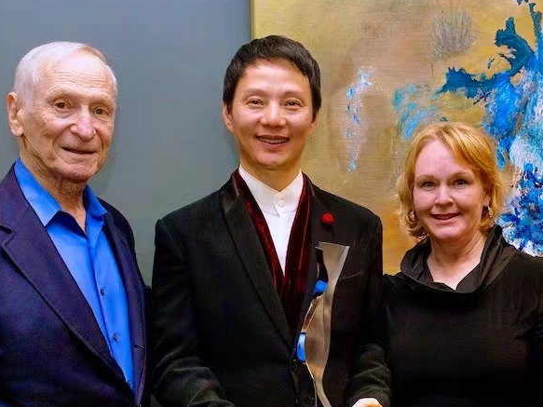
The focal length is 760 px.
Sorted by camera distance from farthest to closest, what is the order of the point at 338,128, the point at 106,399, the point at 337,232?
the point at 338,128
the point at 337,232
the point at 106,399

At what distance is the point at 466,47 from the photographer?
2.29m

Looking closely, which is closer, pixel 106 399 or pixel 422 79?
pixel 106 399

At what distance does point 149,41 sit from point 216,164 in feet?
1.27

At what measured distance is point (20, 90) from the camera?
161cm

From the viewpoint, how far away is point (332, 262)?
1.55 meters

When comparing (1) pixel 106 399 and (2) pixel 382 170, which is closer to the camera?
(1) pixel 106 399

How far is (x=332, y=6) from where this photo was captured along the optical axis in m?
2.19

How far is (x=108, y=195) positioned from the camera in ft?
6.90

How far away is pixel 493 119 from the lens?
2.30m

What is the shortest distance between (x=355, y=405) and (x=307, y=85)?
724mm

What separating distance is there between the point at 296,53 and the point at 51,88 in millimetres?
553

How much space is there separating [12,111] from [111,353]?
56 centimetres

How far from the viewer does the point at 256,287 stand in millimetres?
1643

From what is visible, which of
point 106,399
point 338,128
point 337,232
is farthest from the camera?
point 338,128

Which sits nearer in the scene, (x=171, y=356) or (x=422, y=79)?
(x=171, y=356)

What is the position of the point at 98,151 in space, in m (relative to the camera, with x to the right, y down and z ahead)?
(-0.37, -0.11, 1.64)

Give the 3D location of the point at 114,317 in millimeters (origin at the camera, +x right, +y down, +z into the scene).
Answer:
(-335, 242, 1608)

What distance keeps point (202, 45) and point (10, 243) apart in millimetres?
916

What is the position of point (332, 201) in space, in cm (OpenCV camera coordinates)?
(15, 0, 182)

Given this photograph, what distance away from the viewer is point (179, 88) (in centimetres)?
214

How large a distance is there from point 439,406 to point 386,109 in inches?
35.5

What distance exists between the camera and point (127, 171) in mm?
2112
